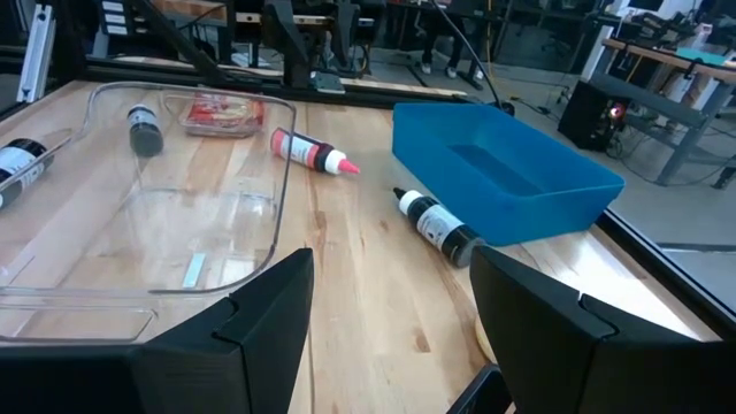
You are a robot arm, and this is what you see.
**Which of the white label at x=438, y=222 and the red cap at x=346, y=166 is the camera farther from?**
red cap

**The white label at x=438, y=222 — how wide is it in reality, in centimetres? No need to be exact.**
3

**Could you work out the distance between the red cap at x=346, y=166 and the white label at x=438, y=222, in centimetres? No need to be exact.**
15

